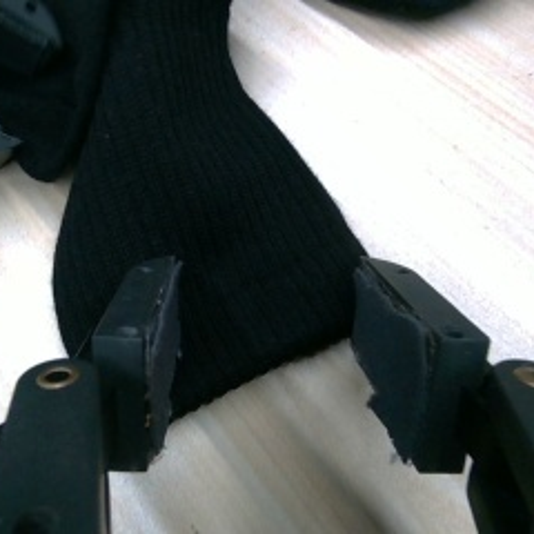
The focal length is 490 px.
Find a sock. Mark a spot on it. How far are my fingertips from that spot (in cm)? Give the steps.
Where the fingertips would meet: pixel (262, 294), depth ≈ 11.2 cm
Sock: pixel (196, 188), depth ≈ 10.1 cm
Forward = object depth − fingertip depth = 10.1 − 11.2 = -1.1 cm
Right of the fingertips ≈ -1.4 cm
Down from the fingertips ≈ -2.3 cm
Distance = √(forward² + right² + down²) = √((-1.1)² + (-1.4)² + (-2.3)²) = 2.9 cm
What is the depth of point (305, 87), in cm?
13.5
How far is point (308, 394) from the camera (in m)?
0.109
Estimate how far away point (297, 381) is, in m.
0.110
